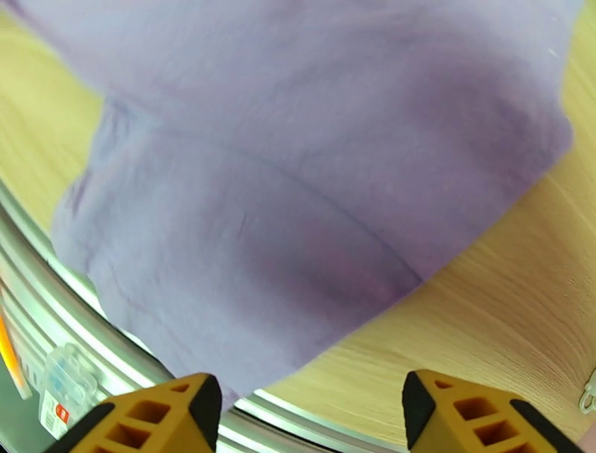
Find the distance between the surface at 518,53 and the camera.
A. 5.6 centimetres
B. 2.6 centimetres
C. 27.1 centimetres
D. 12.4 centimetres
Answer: D. 12.4 centimetres
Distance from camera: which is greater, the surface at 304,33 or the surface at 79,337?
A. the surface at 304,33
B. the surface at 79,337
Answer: B. the surface at 79,337
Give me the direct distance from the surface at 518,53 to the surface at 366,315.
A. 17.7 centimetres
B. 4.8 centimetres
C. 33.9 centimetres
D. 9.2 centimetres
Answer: A. 17.7 centimetres
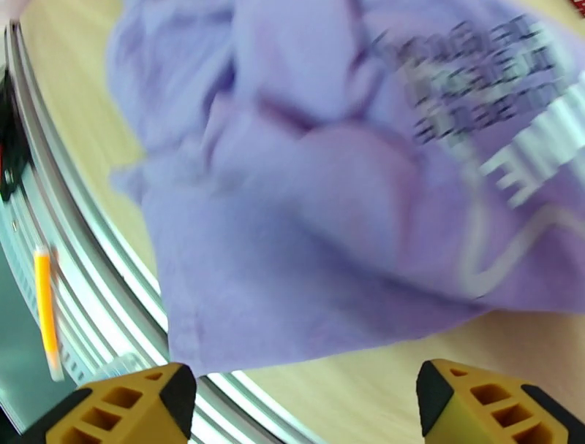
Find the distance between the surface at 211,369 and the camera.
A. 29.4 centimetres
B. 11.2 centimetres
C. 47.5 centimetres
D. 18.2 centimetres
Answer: D. 18.2 centimetres
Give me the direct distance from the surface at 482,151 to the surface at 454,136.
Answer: 2.0 centimetres
